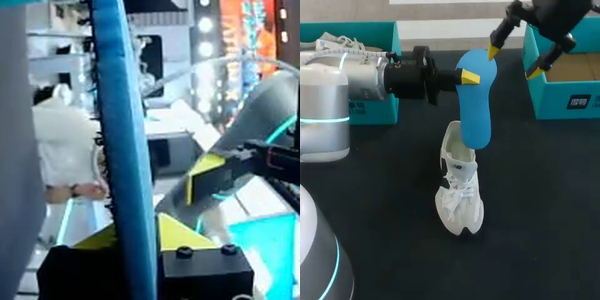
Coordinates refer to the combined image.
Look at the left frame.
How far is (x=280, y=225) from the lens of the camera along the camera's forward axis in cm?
144.7

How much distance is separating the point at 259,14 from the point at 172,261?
23.050 ft

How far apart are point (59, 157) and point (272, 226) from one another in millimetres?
1041

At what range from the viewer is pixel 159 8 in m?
6.127

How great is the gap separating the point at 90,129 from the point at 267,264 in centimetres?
107.4

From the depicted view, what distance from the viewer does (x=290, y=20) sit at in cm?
578.1

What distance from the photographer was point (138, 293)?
0.074 metres

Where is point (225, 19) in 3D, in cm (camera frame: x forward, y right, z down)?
(610.3, 157.1, -266.9)

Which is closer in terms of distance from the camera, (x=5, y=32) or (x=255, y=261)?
(x=5, y=32)

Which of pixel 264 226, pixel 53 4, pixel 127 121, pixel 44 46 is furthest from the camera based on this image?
pixel 44 46

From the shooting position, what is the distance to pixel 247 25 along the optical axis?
20.124 feet

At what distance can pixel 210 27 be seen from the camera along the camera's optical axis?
6.194 metres

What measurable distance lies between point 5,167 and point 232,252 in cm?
71.1

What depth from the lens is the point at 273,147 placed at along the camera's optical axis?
0.842 ft

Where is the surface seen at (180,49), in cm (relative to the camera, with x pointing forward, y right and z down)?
(640.7, 65.1, -208.0)

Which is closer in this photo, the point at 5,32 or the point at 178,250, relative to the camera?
the point at 178,250

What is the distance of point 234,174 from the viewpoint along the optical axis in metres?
0.238
